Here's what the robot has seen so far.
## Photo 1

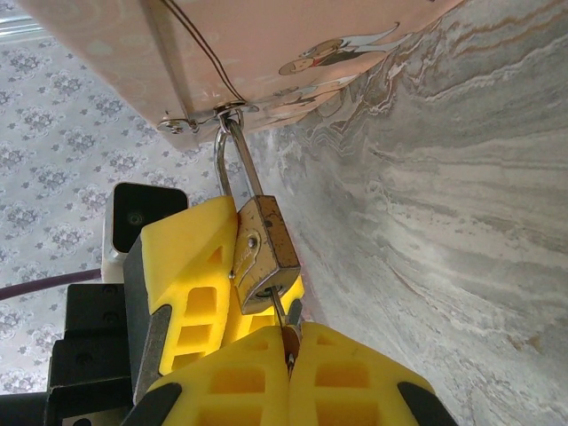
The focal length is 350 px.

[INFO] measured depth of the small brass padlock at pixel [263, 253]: 4.0 inches
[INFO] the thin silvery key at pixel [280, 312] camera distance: 4.1 inches
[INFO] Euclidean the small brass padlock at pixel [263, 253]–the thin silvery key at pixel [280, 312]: 0.7 inches
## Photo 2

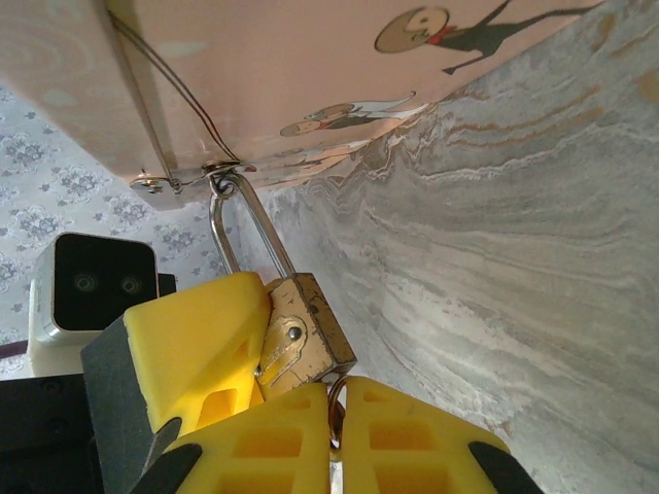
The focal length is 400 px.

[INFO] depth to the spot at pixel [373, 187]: 6.1 inches
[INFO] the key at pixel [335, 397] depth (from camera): 3.2 inches
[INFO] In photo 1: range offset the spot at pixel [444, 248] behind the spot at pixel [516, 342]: 0.8 inches
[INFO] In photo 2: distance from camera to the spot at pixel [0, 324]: 23.0 inches
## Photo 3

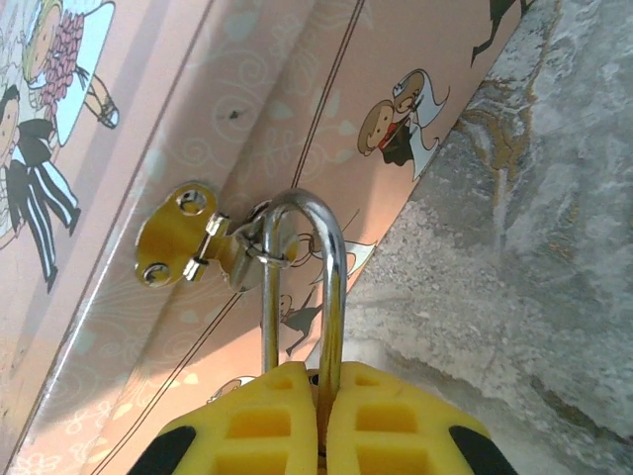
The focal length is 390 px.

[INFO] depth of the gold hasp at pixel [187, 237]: 2.8 inches
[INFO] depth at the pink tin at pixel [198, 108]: 2.4 inches
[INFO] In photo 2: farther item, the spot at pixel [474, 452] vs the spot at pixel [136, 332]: The spot at pixel [136, 332]
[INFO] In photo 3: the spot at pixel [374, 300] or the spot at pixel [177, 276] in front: The spot at pixel [177, 276]
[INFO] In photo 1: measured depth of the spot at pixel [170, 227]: 4.5 inches
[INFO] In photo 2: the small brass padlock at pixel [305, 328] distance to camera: 3.8 inches
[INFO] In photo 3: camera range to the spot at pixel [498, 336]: 4.1 inches
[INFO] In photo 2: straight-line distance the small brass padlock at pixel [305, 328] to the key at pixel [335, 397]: 0.8 inches
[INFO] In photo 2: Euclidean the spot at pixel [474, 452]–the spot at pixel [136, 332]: 3.3 inches
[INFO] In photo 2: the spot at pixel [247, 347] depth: 3.9 inches
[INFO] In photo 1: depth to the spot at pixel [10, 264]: 24.5 inches
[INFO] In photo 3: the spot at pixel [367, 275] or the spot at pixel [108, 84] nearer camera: The spot at pixel [108, 84]
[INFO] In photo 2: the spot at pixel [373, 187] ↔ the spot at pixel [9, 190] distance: 26.7 inches
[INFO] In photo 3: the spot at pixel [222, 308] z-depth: 3.7 inches
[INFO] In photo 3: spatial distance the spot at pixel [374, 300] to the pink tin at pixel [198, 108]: 3.5 inches
